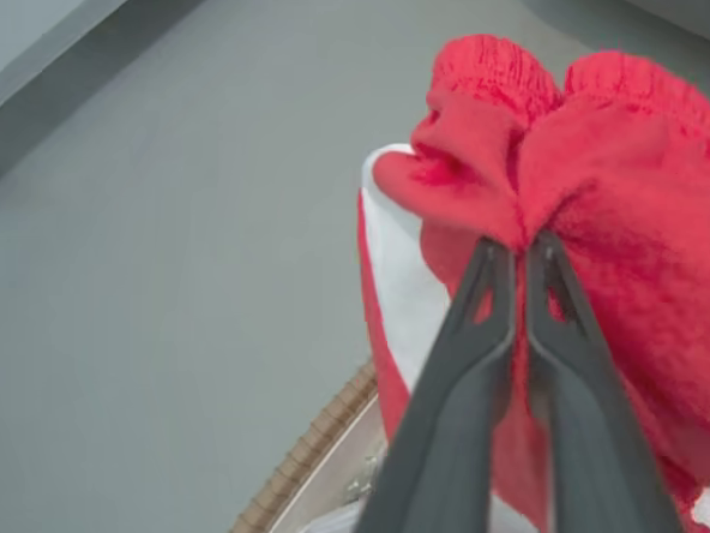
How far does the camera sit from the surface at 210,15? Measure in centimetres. 56.2 centimetres
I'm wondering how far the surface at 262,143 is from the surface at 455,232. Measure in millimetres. 396 millimetres
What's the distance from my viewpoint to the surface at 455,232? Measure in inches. 4.5 inches
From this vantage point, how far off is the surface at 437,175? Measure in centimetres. 11.9 centimetres
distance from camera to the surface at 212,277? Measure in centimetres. 45.6 centimetres
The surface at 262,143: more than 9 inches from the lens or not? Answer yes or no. yes
